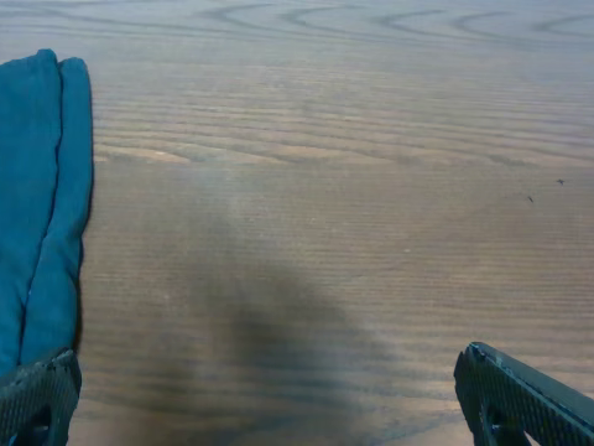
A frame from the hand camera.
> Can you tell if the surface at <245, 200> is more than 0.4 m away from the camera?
nope
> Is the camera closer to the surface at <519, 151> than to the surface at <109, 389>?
nope
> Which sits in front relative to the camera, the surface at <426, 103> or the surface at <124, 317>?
surface at <124, 317>
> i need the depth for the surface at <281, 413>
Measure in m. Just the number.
0.197
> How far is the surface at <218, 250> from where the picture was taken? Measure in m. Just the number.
0.253
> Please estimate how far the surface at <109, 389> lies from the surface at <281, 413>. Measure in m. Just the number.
0.086
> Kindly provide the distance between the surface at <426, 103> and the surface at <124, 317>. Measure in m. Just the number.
0.315
